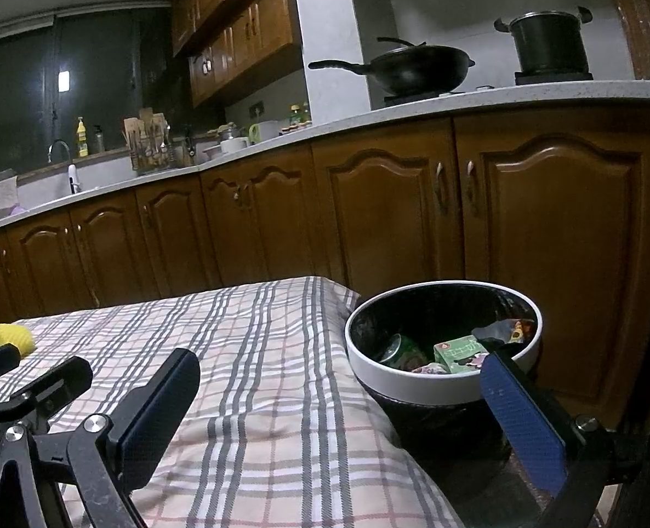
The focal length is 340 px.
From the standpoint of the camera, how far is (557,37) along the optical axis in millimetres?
556

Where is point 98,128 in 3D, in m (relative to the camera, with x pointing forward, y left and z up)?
(1.720, 1.499, 0.869)

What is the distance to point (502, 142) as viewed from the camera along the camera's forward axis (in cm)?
61.2

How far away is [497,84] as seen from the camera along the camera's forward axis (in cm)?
105.2

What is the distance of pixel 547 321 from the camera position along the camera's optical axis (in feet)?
2.181

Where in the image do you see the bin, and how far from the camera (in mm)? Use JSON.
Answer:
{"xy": [443, 385], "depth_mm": 245}

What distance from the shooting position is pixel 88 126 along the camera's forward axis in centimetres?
168.3

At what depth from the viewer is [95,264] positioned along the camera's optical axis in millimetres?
1299

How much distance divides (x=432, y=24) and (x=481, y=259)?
3.565 feet

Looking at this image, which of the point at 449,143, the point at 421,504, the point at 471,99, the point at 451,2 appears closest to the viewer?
the point at 421,504

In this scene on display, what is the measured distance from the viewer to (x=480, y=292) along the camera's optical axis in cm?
40.0

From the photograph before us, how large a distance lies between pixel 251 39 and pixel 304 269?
123.6cm

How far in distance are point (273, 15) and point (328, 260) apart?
3.957ft

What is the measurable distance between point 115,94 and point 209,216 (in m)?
1.263

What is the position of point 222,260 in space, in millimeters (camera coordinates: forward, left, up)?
(1699, 530, 13)

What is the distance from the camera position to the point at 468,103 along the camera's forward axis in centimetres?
59.3

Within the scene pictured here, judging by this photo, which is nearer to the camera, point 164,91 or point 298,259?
point 298,259

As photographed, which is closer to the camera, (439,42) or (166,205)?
(439,42)
